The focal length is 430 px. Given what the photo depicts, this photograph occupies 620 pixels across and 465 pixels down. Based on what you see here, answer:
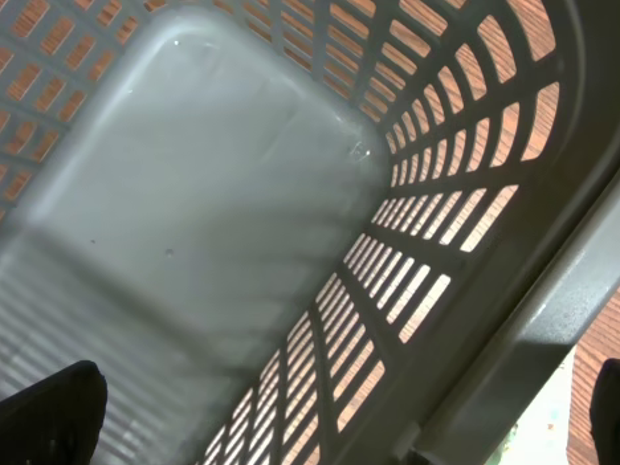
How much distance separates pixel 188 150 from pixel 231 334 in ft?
0.499

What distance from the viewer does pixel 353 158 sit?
34.6 centimetres

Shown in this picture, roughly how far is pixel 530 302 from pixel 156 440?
1.141 ft

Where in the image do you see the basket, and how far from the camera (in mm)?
(599, 247), 95 mm

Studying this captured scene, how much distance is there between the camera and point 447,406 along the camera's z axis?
0.100 metres

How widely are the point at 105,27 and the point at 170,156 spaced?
0.331 feet

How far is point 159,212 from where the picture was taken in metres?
0.352

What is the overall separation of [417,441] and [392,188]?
0.238m

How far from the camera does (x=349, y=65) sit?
27.7cm

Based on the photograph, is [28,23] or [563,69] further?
[28,23]

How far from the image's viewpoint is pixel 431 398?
10.4 centimetres

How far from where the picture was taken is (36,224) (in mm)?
354

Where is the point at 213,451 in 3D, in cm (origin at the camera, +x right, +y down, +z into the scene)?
(-7.2, 16.4, 32.5)

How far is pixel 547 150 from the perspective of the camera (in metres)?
0.119

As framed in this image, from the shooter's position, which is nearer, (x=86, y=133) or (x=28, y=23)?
(x=28, y=23)

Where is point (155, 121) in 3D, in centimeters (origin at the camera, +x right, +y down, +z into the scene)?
(-12.3, -8.9, 35.1)

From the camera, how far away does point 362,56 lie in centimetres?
25.6

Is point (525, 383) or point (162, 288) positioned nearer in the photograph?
point (525, 383)
